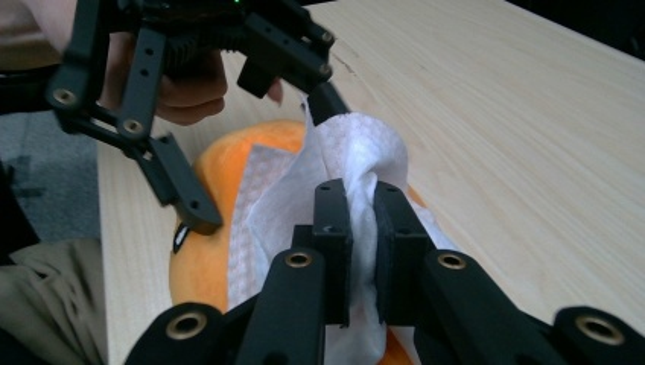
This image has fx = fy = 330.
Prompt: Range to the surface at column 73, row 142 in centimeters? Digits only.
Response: 125

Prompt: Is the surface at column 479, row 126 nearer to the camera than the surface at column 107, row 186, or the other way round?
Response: surface at column 107, row 186

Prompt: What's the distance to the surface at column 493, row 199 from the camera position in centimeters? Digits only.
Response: 25

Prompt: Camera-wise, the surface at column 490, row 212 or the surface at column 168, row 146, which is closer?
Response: surface at column 168, row 146

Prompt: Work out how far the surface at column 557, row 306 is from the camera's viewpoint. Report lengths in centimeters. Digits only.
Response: 20

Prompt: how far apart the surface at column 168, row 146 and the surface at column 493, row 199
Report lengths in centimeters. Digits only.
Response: 23

